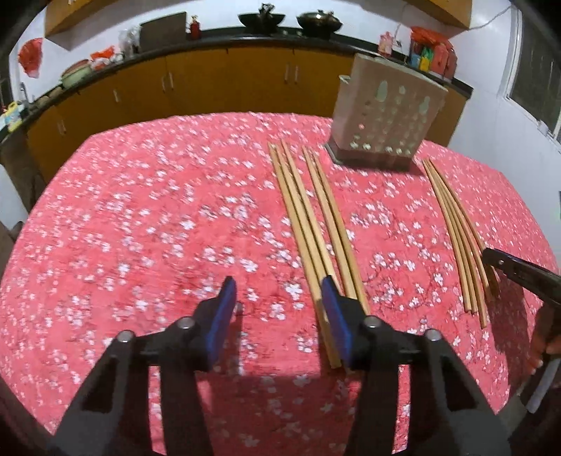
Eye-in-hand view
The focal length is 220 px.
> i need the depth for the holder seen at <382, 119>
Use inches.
8.2 inches.
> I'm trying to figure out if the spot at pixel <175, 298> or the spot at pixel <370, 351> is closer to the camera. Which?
The spot at pixel <370, 351>.
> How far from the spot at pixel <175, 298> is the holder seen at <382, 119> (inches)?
10.8 inches.
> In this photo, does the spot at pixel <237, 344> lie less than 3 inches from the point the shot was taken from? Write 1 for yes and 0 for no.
0
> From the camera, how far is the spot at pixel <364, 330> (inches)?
2.9 inches.
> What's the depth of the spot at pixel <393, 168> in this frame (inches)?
10.7 inches.
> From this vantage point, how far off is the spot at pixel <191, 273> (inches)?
6.1 inches.
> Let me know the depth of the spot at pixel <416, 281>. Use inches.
6.4 inches.
